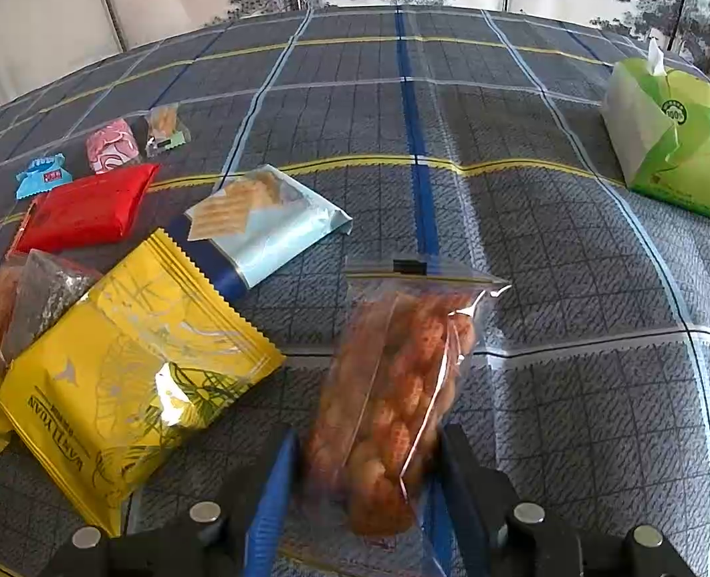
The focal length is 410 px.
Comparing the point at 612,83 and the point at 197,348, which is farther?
the point at 612,83

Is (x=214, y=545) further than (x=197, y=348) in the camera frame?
No

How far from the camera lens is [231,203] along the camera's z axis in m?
0.18

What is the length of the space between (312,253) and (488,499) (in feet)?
0.41

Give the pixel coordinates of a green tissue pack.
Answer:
(707, 157)

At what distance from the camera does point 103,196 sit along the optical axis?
201 millimetres

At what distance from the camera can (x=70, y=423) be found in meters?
0.11

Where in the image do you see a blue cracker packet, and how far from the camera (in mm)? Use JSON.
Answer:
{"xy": [266, 224], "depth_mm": 166}

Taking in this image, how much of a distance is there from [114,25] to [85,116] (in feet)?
2.57

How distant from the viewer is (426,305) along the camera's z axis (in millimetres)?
117

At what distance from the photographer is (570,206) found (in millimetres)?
170

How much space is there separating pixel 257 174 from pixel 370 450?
0.461 ft

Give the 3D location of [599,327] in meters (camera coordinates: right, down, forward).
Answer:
(0.090, 0.013, 0.132)

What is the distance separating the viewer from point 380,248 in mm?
173

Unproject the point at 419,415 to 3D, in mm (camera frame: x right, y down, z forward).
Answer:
(17, 33, 101)

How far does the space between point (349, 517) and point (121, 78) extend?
0.49 meters

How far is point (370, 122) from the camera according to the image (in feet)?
0.77

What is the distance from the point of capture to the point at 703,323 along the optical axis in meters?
0.12

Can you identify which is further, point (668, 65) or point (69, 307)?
point (668, 65)
